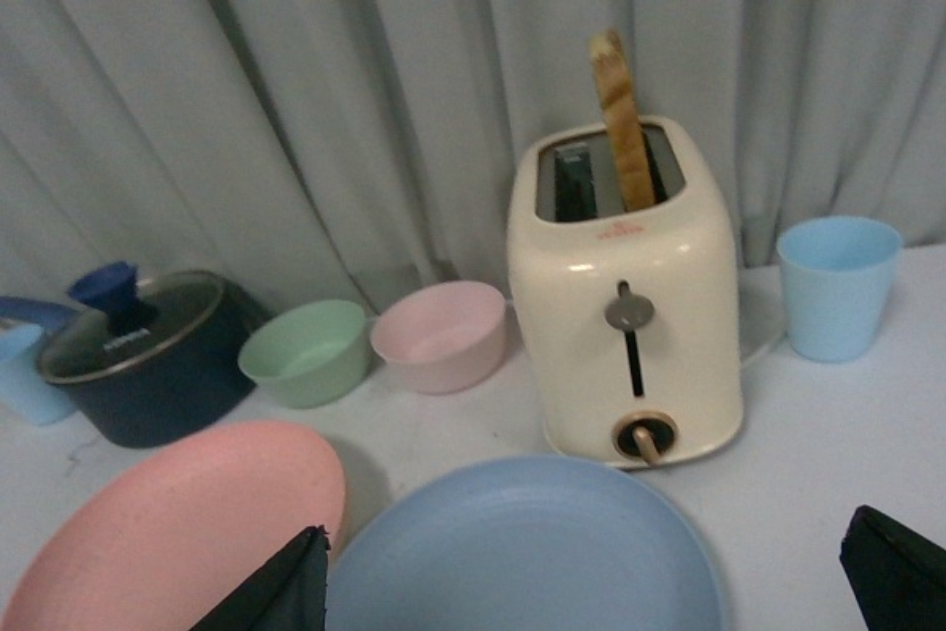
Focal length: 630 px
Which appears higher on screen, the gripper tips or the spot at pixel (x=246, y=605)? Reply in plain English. The gripper tips are higher in the picture.
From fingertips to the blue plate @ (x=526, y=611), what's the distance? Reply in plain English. Close to 10.7 in.
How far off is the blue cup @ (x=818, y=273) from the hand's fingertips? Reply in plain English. Estimated at 14.6 in.
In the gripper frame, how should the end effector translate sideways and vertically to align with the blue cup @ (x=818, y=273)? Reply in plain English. Aligning the claw with the blue cup @ (x=818, y=273) in the gripper's frame takes 7.5 in right and 2.7 in down.
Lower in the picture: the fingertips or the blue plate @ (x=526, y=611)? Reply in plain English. In the picture, the blue plate @ (x=526, y=611) appears lower than the fingertips.
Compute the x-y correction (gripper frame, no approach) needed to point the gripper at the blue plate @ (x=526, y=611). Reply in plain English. The gripper should go 0.1 in right and 8.4 in down.
